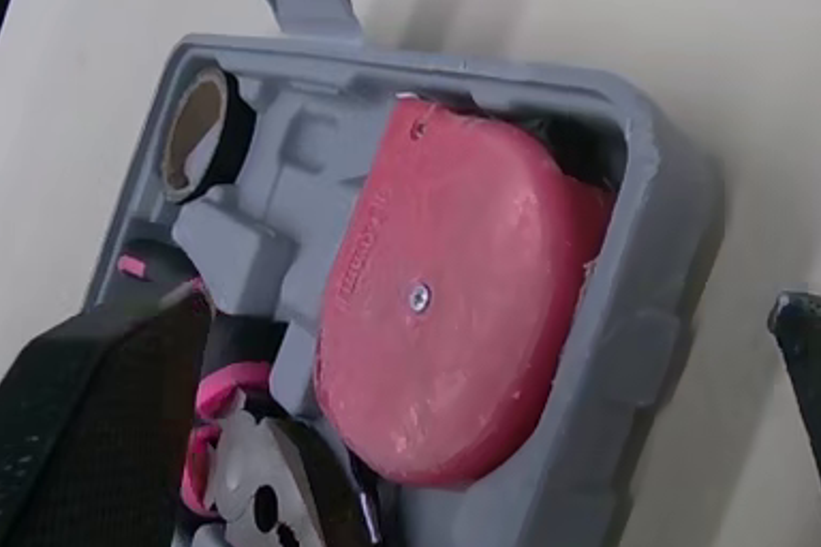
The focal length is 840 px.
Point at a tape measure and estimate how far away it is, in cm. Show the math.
Pixel: (445, 300)
Opposite edges: (387, 480), (512, 123)
Apparent span = sqrt((512 - 387)**2 + (480 - 123)**2) = 378 px
Physical span ~ 5.7 cm
Distance = focal length * physical span / apparent span = 840 * 5.7 / 378 = 12.7 cm
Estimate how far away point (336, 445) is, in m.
0.158
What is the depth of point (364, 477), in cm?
14.9
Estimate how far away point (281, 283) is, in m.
0.189
